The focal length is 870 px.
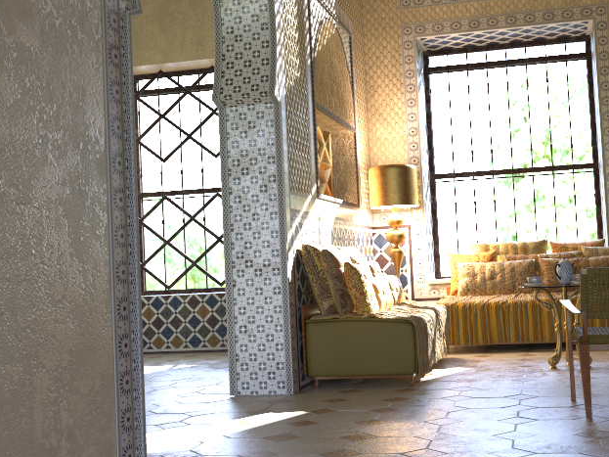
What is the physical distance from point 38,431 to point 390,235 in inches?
346

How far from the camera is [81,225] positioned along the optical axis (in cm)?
527

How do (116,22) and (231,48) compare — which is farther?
(231,48)

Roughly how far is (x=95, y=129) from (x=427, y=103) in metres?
10.1

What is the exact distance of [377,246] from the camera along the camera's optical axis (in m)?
14.0

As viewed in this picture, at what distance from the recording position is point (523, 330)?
12.0 metres

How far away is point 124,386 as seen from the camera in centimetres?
566

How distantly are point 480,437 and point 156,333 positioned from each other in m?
9.44

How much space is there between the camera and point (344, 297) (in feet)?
31.5

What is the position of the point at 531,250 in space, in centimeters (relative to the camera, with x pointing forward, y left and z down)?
(1309, -348, 33)

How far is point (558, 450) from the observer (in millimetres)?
5797

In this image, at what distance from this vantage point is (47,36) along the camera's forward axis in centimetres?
502

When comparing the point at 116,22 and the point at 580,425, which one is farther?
the point at 580,425

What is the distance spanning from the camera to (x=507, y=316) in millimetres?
12100

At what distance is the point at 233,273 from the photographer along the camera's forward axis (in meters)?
9.35

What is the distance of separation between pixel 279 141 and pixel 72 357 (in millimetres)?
4585

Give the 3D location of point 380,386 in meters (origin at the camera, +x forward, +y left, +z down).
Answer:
(9.43, -0.84, 1.72)

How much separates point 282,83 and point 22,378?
553cm

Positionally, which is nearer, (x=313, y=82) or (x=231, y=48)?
(x=231, y=48)

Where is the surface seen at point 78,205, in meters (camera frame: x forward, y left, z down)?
(5.25, 1.34, -0.13)

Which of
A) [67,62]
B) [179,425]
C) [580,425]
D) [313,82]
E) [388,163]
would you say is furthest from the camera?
[388,163]

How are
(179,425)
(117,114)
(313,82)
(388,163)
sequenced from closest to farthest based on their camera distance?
(117,114) → (179,425) → (313,82) → (388,163)

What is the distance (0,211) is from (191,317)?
1045 cm
